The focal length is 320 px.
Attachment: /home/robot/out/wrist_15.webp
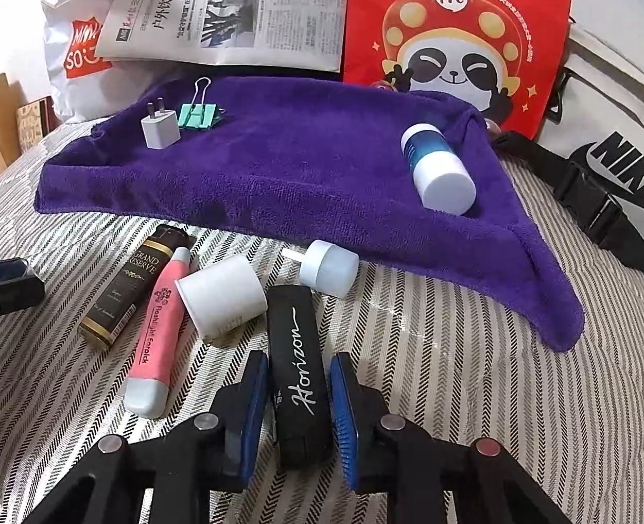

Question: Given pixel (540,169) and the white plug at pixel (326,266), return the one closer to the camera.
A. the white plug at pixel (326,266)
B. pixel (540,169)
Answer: A. the white plug at pixel (326,266)

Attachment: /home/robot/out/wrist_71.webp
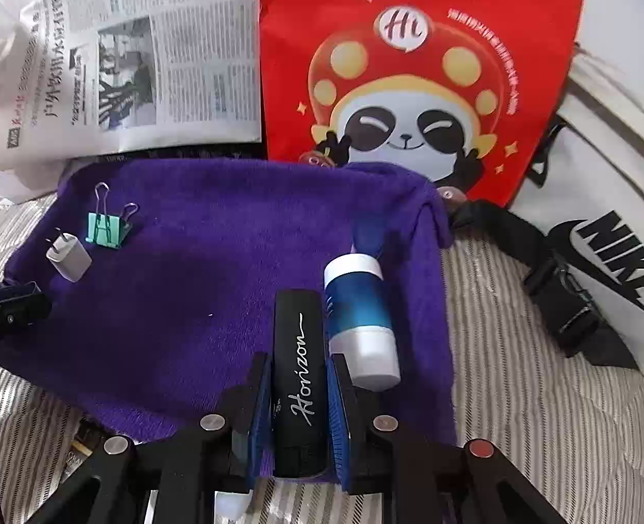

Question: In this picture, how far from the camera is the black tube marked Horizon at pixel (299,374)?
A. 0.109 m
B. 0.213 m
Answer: A. 0.109 m

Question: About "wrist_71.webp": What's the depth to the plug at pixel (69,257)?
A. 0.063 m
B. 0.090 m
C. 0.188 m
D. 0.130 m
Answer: C. 0.188 m

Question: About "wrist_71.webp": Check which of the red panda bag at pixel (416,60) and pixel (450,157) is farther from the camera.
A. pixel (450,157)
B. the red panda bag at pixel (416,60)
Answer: A. pixel (450,157)

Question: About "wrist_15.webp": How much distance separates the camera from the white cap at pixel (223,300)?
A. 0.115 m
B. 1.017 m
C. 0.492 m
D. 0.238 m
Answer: A. 0.115 m

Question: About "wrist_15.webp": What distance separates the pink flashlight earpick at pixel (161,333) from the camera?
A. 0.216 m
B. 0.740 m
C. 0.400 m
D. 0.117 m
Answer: D. 0.117 m

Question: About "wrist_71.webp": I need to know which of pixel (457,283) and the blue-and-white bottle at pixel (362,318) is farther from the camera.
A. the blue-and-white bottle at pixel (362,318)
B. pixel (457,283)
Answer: B. pixel (457,283)

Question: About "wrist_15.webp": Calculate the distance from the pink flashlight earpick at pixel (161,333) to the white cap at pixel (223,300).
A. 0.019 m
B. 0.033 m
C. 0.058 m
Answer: B. 0.033 m

